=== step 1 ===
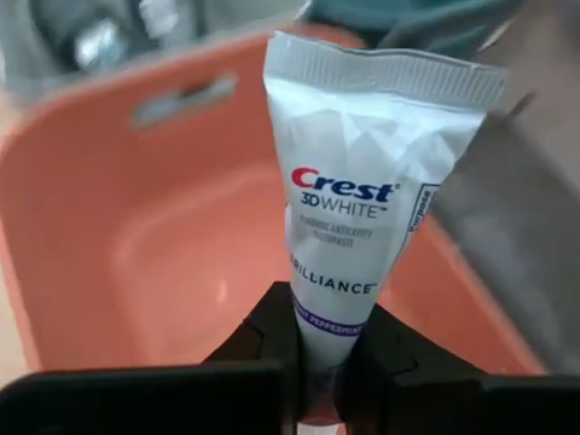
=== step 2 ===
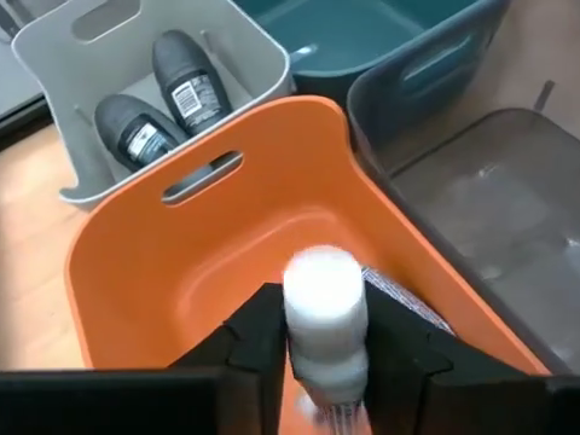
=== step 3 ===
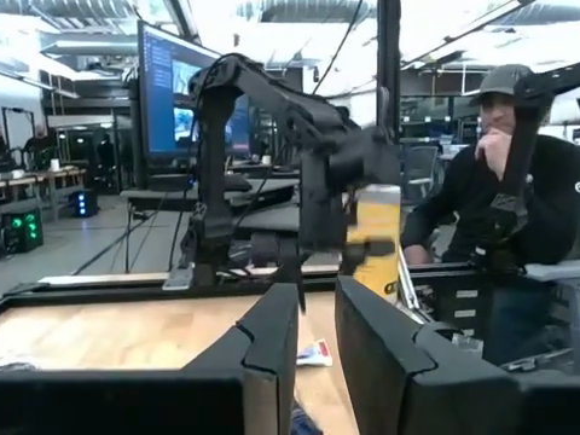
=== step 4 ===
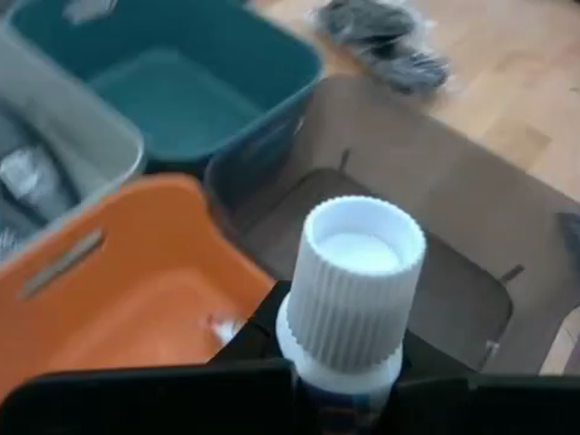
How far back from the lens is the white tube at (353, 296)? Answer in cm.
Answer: 5.7 cm
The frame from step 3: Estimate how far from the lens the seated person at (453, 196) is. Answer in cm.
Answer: 143.2 cm
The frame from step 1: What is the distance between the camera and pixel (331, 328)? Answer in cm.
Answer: 7.2 cm
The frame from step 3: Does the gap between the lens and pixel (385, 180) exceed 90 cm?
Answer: no
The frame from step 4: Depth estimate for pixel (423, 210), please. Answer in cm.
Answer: 29.0 cm
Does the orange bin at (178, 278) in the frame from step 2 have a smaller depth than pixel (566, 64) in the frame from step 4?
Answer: yes
